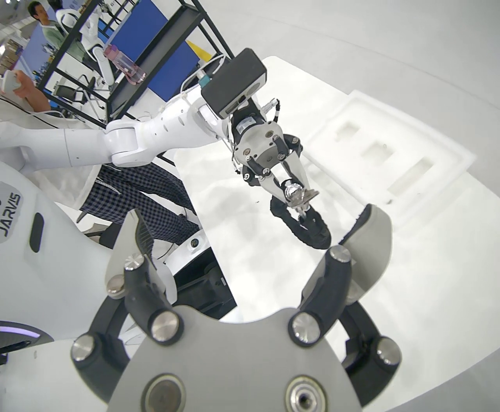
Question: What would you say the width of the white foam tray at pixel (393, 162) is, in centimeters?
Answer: About 29.4 cm

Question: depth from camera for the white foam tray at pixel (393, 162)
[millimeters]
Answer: About 386 mm

